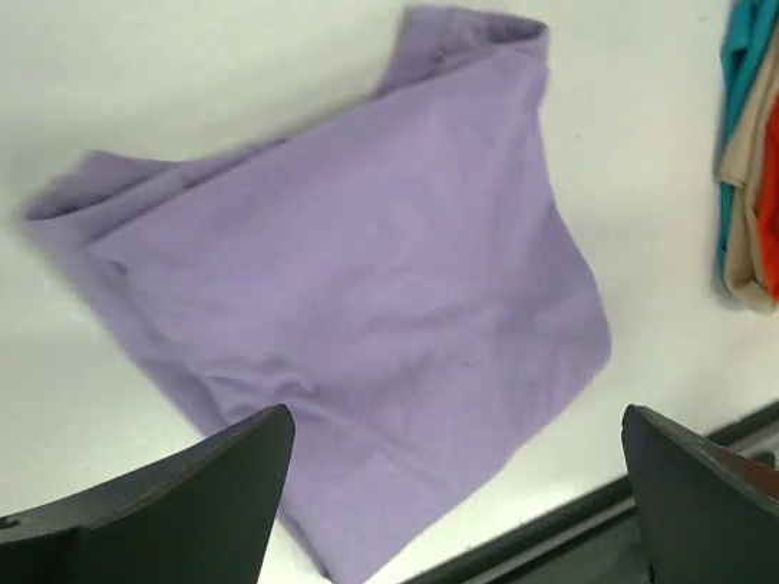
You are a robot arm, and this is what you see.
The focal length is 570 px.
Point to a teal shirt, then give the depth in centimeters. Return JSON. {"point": [739, 86], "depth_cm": 43.9}
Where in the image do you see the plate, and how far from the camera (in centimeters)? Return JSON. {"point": null, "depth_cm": null}
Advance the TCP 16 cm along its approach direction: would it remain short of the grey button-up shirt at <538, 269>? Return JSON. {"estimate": null}
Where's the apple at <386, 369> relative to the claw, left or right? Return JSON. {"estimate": null}
